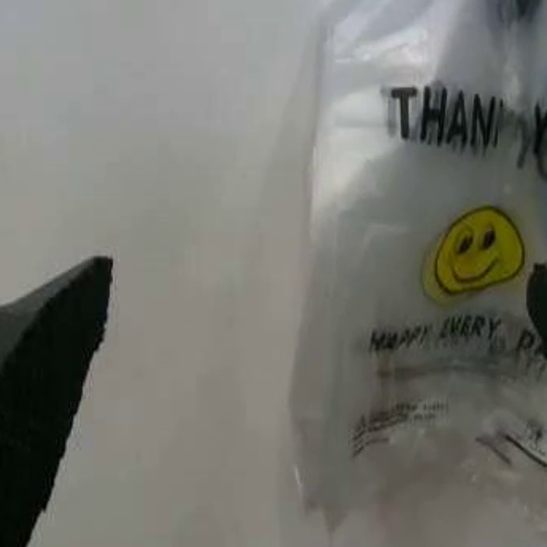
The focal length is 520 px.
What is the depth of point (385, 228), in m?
0.38
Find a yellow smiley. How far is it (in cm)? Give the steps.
Position in the image: (474, 250)
Endpoints: (457, 220), (483, 290)
Apparent size = sqrt((483 - 457)**2 + (290 - 220)**2) = 75 px
True size ~ 6.4 cm
Depth = focal length * true size / apparent size = 520 * 6.4 / 75 = 44.4 cm
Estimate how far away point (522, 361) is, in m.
0.46
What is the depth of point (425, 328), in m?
0.43
